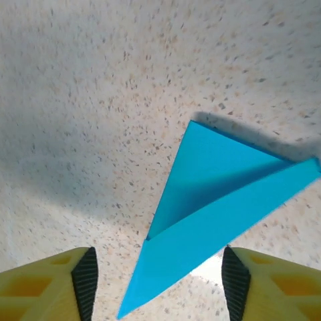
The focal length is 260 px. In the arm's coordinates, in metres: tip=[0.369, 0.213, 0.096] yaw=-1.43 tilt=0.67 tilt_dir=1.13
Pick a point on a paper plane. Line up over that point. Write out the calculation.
Paper plane: pixel (222, 201)
Spot straight below the gripper: (235, 204)
Error right in the picture ≈ -0.009 m
Error up in the picture ≈ 0.001 m
Picture right, in the arm's axes = (cos(yaw), sin(yaw)) = (cos(-1.43), sin(-1.43)) = (0.140, -0.990)
Picture up, in the arm's axes = (-sin(yaw), cos(yaw)) = (0.990, 0.140)
Move = error right × picture right + error up × picture up = -0.009 × (0.140, -0.990) + 0.001 × (0.990, 0.140) = (0.000, 0.009) m
Target = tip + move = (0.369, 0.213) + (0.000, 0.009) = (0.369, 0.222) m
Length of the move = √(0.000² + 0.009²) = 0.009 m
Lined up already (within 0.02 m)? 0.009 < 0.02, so yes
